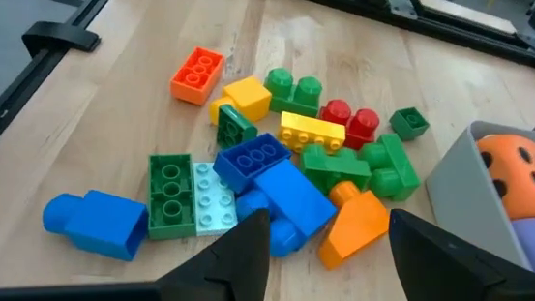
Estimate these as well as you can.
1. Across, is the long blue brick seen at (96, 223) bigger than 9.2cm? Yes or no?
No
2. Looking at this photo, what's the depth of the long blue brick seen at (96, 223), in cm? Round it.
20cm
